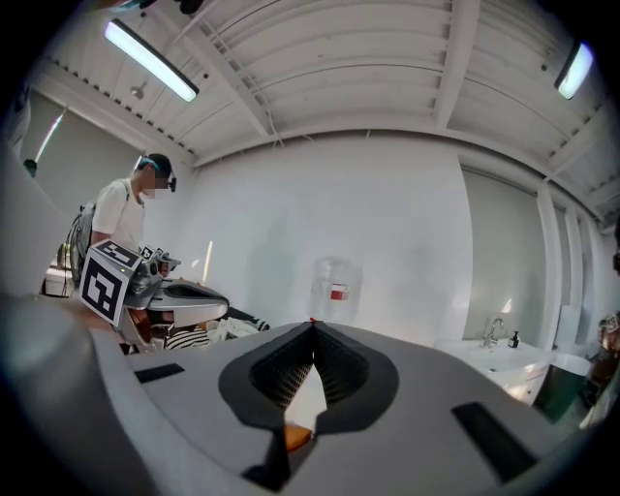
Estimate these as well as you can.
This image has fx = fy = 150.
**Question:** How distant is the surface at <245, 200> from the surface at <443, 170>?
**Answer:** 2.122 m

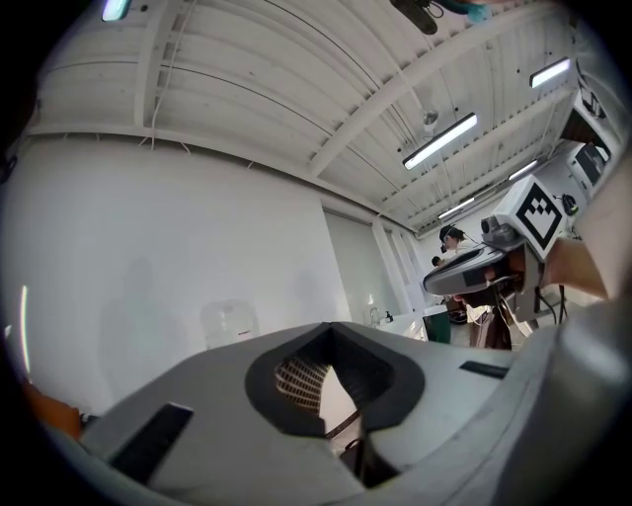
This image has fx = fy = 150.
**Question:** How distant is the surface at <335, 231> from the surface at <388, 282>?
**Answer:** 1.454 m

